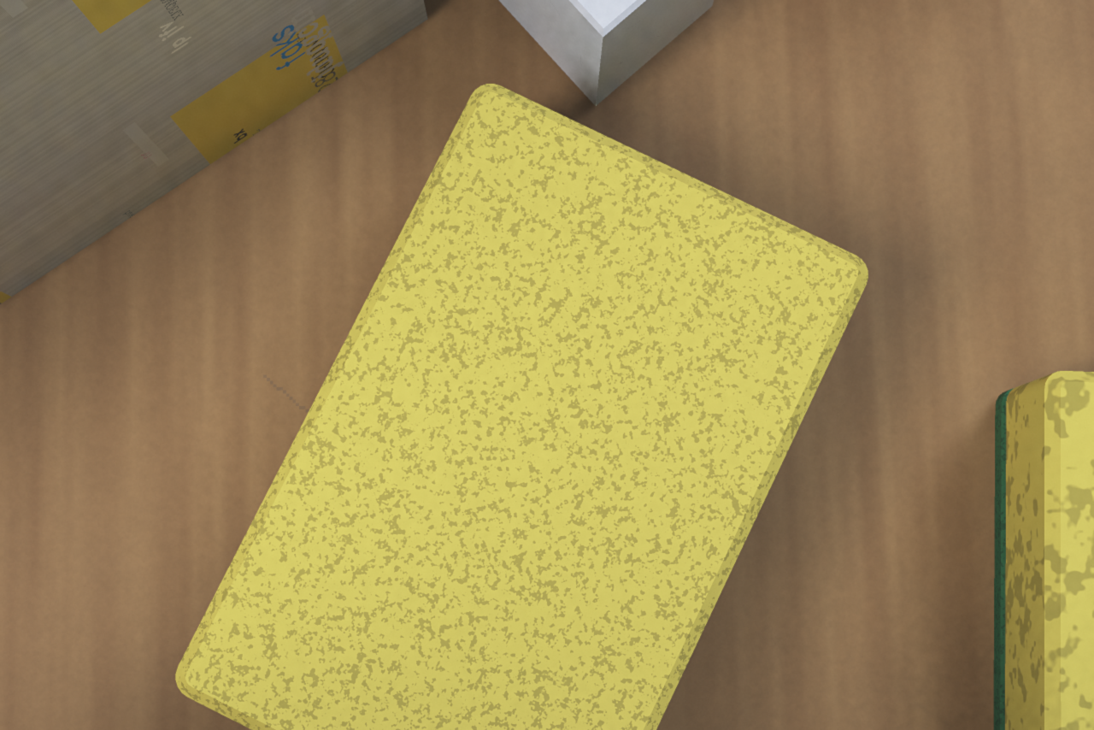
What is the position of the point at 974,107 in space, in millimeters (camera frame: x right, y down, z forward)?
(80, -48, 290)

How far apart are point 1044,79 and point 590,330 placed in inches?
4.32

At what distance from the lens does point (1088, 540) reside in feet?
0.81

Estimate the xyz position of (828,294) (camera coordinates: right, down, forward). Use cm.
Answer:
(4.5, -1.1, 24.5)

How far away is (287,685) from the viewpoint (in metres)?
0.24

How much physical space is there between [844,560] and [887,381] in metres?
0.03

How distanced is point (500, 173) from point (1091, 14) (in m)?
0.12

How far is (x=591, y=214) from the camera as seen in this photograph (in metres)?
0.25

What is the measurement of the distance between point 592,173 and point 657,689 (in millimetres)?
82

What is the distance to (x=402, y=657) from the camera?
0.779 ft

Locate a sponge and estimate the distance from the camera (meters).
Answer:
[528, 447], 0.242 meters

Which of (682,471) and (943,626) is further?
(943,626)

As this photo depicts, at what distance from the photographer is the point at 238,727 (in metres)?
0.28

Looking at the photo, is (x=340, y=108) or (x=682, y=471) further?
(x=340, y=108)

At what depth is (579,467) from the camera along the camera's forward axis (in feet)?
0.79

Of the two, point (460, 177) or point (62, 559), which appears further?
point (62, 559)

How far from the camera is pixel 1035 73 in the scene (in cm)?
29.0

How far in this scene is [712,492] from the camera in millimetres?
241
